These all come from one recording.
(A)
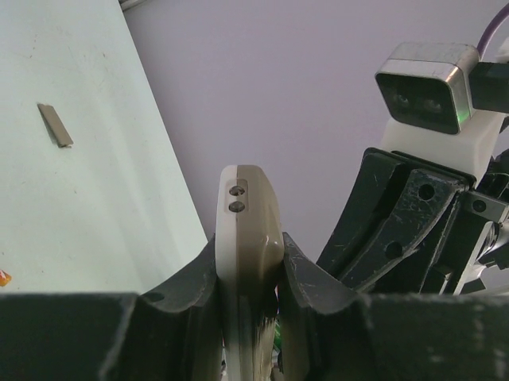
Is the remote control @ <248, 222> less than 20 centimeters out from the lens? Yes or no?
Yes

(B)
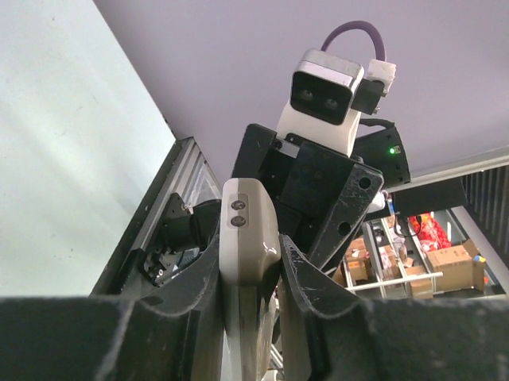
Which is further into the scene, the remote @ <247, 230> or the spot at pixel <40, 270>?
The spot at pixel <40, 270>

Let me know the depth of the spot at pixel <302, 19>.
61.2 centimeters

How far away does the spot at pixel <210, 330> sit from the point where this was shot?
8.5 centimeters

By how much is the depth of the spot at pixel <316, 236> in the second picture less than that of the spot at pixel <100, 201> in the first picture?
22.6 centimeters

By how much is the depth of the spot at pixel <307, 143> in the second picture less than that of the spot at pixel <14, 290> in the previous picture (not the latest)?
5.4 centimeters

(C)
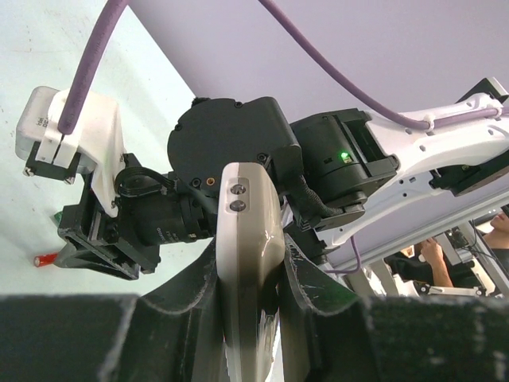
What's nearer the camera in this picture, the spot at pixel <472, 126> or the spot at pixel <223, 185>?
The spot at pixel <223, 185>

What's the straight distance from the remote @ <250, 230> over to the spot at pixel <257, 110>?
9.2 centimeters

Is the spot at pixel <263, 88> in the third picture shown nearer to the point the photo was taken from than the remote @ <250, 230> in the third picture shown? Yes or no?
No

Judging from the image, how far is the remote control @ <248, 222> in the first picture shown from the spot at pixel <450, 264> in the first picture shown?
13.8 centimeters

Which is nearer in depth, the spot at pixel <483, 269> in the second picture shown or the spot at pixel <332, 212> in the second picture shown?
The spot at pixel <332, 212> in the second picture shown

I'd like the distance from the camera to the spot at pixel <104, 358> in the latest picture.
3.5 centimeters

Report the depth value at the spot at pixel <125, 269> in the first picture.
43.9 centimeters

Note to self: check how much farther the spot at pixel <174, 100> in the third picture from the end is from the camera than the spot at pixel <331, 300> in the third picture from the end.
74.5 centimeters

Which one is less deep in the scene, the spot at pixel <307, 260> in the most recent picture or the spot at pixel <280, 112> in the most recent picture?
The spot at pixel <307, 260> in the most recent picture

